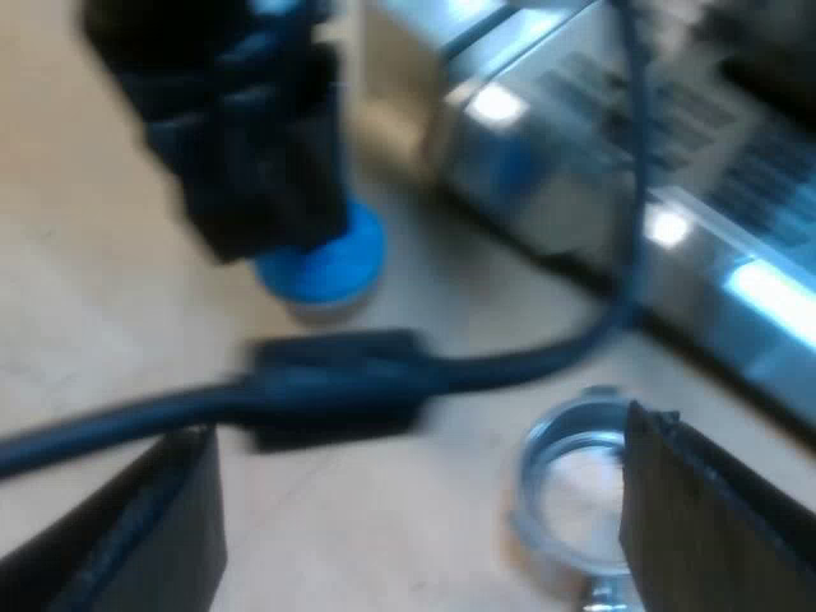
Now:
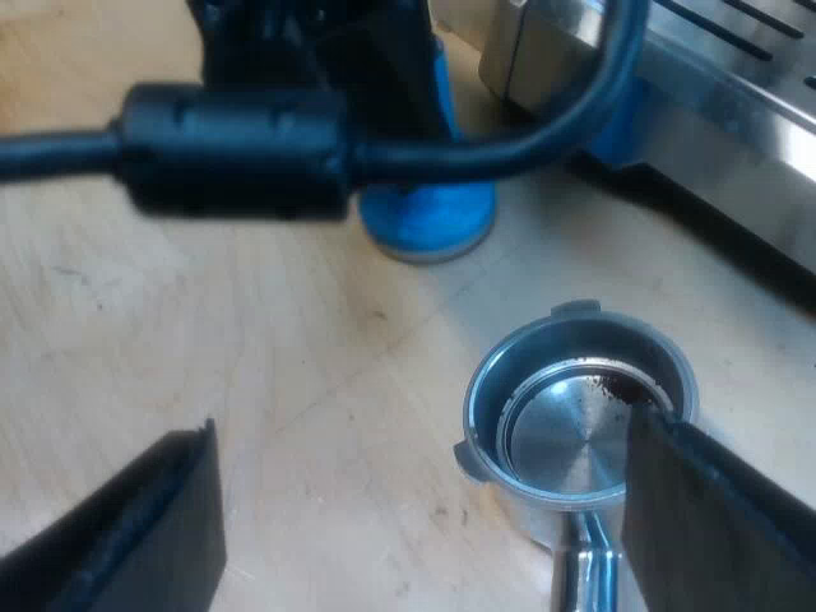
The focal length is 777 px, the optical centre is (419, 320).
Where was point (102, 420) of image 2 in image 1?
hidden
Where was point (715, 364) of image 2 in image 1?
hidden
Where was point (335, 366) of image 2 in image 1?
[308, 454]
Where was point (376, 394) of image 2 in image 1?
[350, 479]
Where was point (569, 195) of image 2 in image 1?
[495, 275]
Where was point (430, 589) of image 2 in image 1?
out of view
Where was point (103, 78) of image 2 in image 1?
[15, 155]
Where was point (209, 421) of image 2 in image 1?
hidden
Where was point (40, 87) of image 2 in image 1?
out of view
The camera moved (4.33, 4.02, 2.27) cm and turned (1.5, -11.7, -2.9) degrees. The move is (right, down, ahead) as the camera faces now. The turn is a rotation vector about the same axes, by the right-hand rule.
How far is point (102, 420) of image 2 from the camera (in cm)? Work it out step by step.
Same point in image 1: hidden, so can't triangulate
Depth ~ 25.7 cm
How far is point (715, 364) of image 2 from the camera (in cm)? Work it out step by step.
Same point in image 1: hidden, so can't triangulate
Depth ~ 24.9 cm
